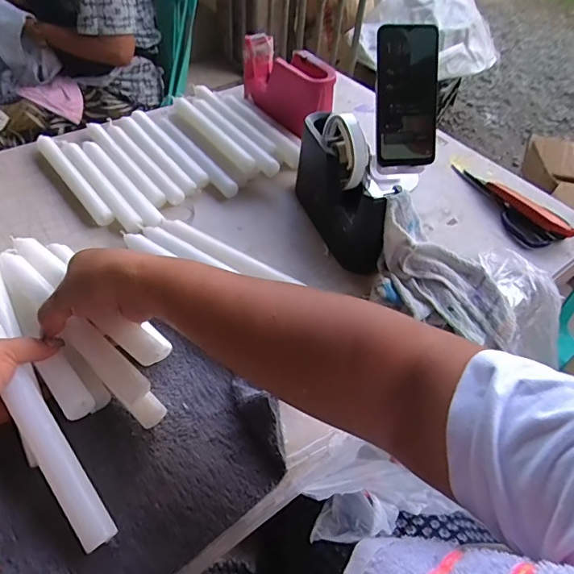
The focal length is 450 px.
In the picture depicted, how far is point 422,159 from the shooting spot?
1.893 feet

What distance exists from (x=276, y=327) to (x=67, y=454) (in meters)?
0.184

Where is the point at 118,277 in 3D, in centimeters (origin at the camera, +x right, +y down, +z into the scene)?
(-12.0, -0.7, 32.4)

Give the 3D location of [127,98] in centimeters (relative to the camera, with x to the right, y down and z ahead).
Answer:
(-40.1, -47.5, 114.6)

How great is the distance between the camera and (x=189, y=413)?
0.390 meters

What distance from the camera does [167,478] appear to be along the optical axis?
0.354m

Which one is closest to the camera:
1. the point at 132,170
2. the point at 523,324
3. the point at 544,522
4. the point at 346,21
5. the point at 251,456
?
the point at 544,522

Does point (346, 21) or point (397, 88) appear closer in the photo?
point (397, 88)

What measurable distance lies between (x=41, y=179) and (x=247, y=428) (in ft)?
1.444

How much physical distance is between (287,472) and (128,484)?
12.3 centimetres

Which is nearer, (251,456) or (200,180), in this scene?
(251,456)

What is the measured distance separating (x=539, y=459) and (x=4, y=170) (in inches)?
26.45

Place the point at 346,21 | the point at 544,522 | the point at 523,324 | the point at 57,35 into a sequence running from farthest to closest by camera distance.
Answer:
the point at 346,21
the point at 57,35
the point at 523,324
the point at 544,522

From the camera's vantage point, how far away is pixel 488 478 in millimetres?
215

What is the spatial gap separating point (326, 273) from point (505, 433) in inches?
12.64

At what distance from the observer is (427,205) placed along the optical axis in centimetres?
61.5

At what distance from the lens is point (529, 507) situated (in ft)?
0.652

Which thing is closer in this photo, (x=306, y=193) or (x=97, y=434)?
(x=97, y=434)

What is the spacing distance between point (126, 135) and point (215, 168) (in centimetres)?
15.0

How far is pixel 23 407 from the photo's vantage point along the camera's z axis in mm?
336

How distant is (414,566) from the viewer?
20.9cm

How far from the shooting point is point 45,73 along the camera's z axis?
1.085 metres

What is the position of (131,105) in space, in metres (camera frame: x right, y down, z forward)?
(-0.398, -0.463, 1.158)
